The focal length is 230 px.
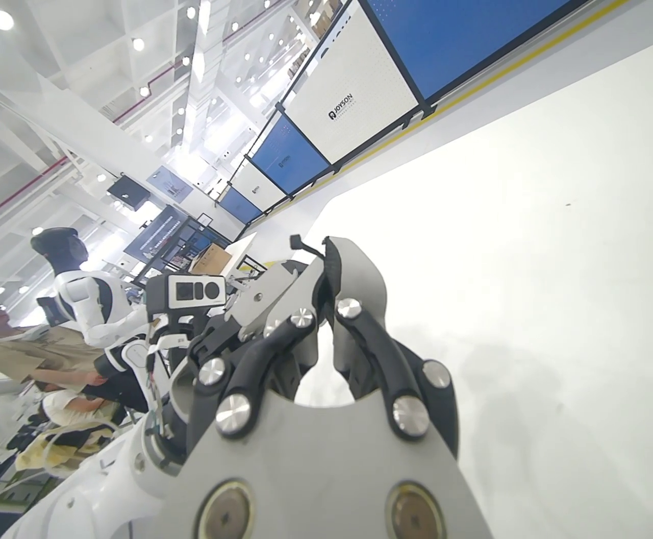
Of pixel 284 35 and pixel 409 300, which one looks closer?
pixel 409 300

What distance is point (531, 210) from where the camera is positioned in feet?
0.796

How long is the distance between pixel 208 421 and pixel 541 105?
0.482 meters

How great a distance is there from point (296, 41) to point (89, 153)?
4050 millimetres

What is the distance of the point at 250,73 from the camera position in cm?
456.1

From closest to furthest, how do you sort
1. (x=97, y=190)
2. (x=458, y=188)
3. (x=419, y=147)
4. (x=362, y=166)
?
1. (x=458, y=188)
2. (x=419, y=147)
3. (x=362, y=166)
4. (x=97, y=190)

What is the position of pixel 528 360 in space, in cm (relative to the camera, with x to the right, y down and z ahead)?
(14.3, 8.3, 17.5)

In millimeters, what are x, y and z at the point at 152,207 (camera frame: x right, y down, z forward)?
(-3344, -787, 3990)

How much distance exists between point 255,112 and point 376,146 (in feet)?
11.756

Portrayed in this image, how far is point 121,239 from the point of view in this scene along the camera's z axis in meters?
4.084

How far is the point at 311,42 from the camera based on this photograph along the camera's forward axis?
4.264 metres

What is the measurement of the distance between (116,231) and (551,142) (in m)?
5.710

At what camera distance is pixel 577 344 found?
16.2 centimetres

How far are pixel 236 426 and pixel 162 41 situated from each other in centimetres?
547.2

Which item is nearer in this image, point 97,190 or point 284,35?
point 97,190

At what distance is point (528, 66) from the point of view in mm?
1553

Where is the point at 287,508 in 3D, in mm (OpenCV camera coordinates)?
(-11, 53, 47)

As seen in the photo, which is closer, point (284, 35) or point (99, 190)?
point (99, 190)

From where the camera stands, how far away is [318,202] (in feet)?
9.820

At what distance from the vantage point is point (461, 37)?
5.486 feet

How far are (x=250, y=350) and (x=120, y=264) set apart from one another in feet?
17.556

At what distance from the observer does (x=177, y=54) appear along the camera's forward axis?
12.483 feet

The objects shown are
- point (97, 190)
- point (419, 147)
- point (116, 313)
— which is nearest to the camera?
point (116, 313)
